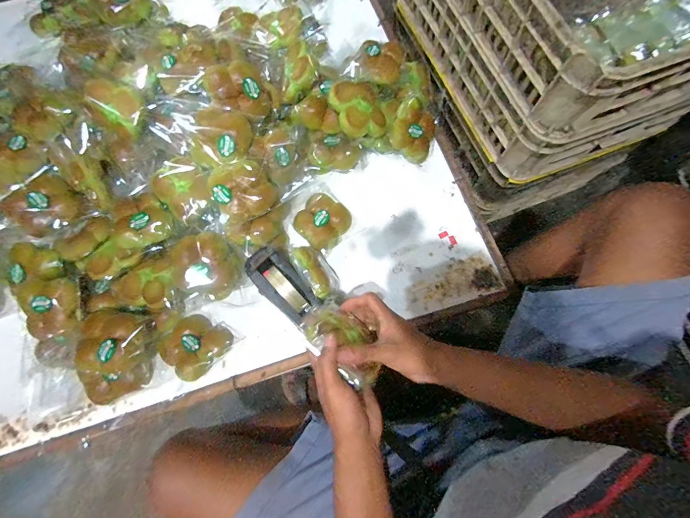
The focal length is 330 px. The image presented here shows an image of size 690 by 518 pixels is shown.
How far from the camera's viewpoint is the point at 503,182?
711 millimetres

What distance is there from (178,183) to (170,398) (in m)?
0.411

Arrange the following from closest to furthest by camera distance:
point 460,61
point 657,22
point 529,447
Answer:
point 529,447, point 657,22, point 460,61

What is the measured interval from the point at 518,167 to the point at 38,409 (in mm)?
1055

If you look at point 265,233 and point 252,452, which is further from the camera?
point 265,233

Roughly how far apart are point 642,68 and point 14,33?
1.371 meters

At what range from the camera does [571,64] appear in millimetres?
462

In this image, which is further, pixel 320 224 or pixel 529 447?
pixel 320 224

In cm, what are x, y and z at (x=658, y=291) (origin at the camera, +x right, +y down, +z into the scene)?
(37.7, 3.9, 41.5)

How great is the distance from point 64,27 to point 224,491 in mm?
1138

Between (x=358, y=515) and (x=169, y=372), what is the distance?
18.31 inches

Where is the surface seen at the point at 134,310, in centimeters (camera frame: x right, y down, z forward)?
(-39.9, 9.8, 60.8)

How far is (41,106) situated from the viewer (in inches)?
26.67

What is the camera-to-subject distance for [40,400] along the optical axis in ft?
2.046

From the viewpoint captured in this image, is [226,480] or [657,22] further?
[657,22]

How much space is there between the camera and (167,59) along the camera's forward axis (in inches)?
24.94

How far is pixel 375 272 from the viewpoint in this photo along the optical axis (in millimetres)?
695

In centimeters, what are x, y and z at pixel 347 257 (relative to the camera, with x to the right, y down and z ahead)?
(0.3, -0.4, 70.0)

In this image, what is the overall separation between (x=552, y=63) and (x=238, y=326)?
2.245ft

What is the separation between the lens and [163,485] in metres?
0.407

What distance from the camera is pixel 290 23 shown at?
76.1 centimetres

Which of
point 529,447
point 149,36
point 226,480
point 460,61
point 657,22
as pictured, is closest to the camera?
point 529,447

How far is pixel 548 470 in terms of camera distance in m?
0.339
